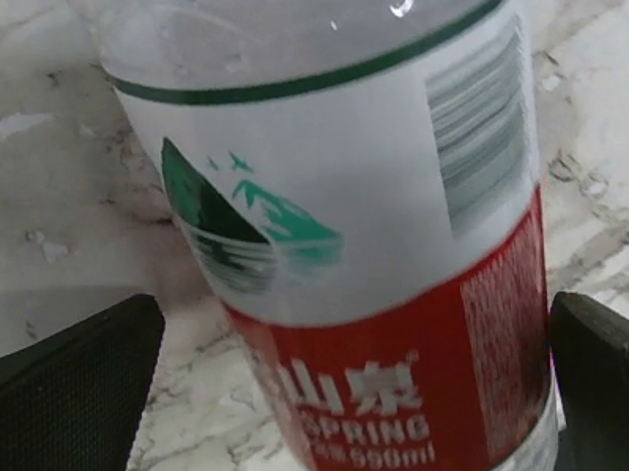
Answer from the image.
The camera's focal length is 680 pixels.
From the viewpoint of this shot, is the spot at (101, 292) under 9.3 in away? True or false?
true
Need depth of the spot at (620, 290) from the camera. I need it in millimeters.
236 mm
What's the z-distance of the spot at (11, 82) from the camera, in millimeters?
124 mm
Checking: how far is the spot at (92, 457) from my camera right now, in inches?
4.6 in
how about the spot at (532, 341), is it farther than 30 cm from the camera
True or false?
false
